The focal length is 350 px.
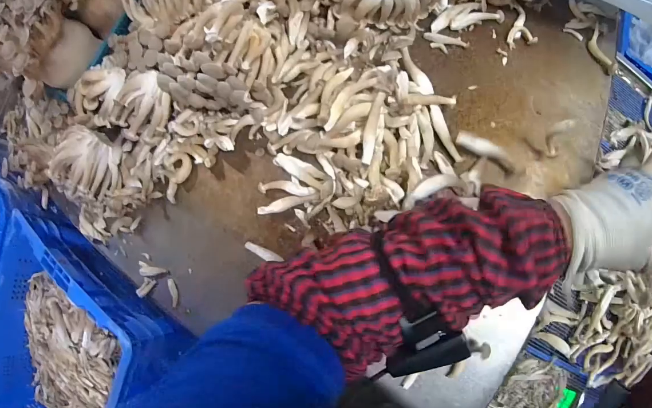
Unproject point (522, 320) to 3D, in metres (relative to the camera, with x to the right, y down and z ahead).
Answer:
(0.273, 0.168, 0.422)

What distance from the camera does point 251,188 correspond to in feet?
1.71

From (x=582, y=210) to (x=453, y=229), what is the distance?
0.307 ft

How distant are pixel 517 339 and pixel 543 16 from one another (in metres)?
0.56

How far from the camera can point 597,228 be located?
18.1 cm

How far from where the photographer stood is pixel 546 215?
0.20m

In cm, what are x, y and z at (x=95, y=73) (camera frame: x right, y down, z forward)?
(-38.8, -20.8, 46.6)

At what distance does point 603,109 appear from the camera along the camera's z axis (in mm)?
442

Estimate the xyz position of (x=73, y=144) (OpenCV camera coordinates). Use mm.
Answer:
(-443, -95, 494)

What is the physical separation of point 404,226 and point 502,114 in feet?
1.09

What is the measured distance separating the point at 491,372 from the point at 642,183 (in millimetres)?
350

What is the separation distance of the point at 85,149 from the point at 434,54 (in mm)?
608

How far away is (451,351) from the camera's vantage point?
25.5 centimetres

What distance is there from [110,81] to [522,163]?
646 millimetres

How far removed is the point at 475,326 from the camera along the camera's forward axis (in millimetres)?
434

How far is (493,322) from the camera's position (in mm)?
432

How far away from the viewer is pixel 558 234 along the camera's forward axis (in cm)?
19.0

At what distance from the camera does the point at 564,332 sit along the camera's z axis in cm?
50.6
